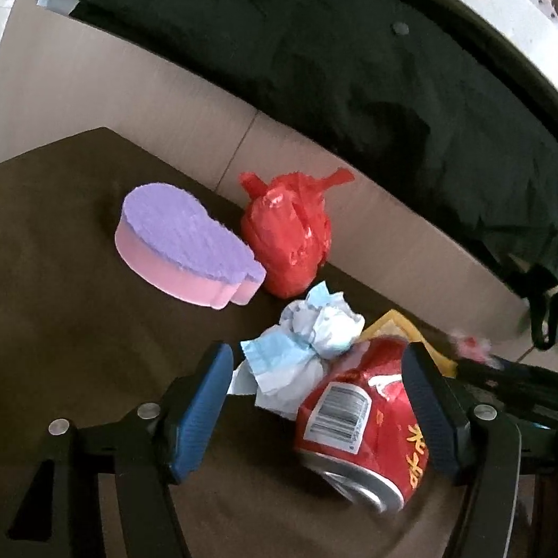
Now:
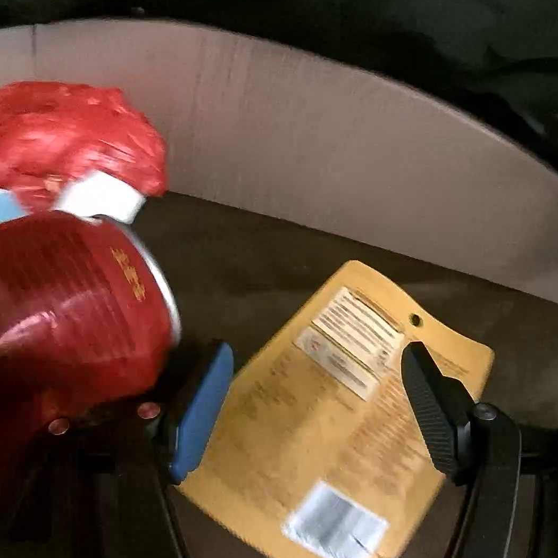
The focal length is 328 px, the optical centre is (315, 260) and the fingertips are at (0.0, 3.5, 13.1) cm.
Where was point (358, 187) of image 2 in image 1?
[405, 275]
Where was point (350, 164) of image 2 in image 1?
[406, 263]
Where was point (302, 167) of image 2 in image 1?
[383, 262]
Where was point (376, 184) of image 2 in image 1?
[414, 275]
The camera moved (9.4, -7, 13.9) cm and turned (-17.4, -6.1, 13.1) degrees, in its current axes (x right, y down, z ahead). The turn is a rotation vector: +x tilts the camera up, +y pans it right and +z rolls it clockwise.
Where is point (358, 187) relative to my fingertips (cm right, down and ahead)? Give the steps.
Match in image 1: (405, 275)
Lens distortion: small
Corrected for the turn = (405, 275) rotated by (17.4, 6.1, -13.1) degrees = (438, 146)
Parallax in x = 438 - 358 = 80 px
Pixels from centre = 438 - 315 = 123 px
Depth = (focal length * move right - pixels from centre * move ahead) / parallax = (328 * 9.4 - 123 * 13.9) / 80 = (3083.2 - 1709.7) / 80 = 1373.5 / 80 = 17.2 cm
Right of the camera = (x - centre x) * depth / focal length = (358 - 315) * 17.2 / 328 = 2.3 cm
Down from the camera = (y - centre y) * depth / focal length = (187 - 260) * 17.2 / 328 = -3.8 cm
From the fingertips = (right, down, depth) - fingertips = (2.3, -3.8, 17.2) - (0.0, 3.5, 13.1) = (2.3, -7.3, 4.1) cm
If I closed now, would that point be between the fingertips? no
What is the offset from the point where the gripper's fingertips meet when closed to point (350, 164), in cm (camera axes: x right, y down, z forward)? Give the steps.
Match in image 1: (406, 263)
Lens distortion: small
Corrected for the turn = (406, 263) rotated by (17.4, 6.1, -13.1) degrees = (437, 132)
Parallax in x = 437 - 350 = 87 px
Pixels from centre = 437 - 315 = 122 px
Depth = (focal length * move right - pixels from centre * move ahead) / parallax = (328 * 9.4 - 122 * 13.9) / 87 = (3083.2 - 1695.8) / 87 = 1387.4 / 87 = 15.9 cm
Right of the camera = (x - centre x) * depth / focal length = (350 - 315) * 15.9 / 328 = 1.7 cm
Down from the camera = (y - centre y) * depth / focal length = (164 - 260) * 15.9 / 328 = -4.7 cm
From the fingertips = (right, down, depth) - fingertips = (1.7, -4.7, 15.9) - (0.0, 3.5, 13.1) = (1.7, -8.2, 2.8) cm
If I closed now, would that point be between the fingertips? no
